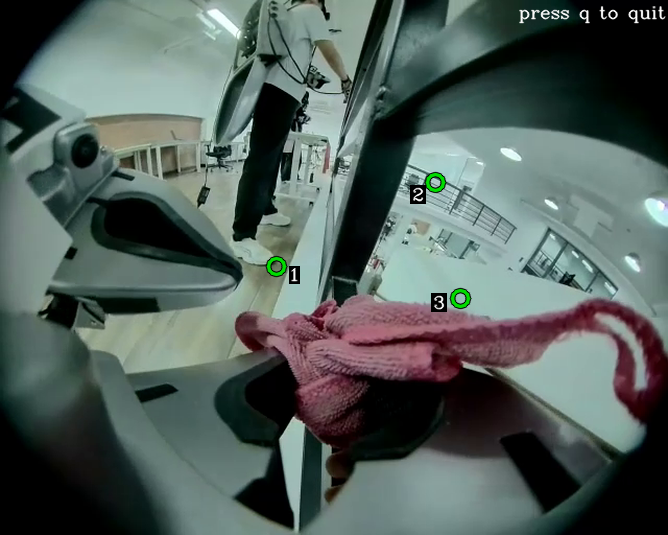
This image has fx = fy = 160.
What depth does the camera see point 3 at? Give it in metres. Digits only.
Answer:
1.44
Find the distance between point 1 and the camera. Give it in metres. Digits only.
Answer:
0.86
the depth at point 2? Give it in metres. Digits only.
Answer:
4.06
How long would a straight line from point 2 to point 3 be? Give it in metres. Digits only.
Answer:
4.31
